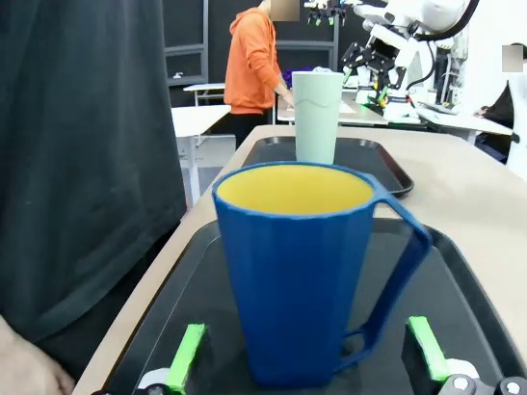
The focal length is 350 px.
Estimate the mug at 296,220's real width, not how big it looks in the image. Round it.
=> It measures about 10cm.
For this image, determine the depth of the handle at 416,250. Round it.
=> Its depth is about 18cm.
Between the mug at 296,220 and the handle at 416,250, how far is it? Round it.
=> Roughly 8cm.
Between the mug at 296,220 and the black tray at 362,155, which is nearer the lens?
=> Closer: the mug
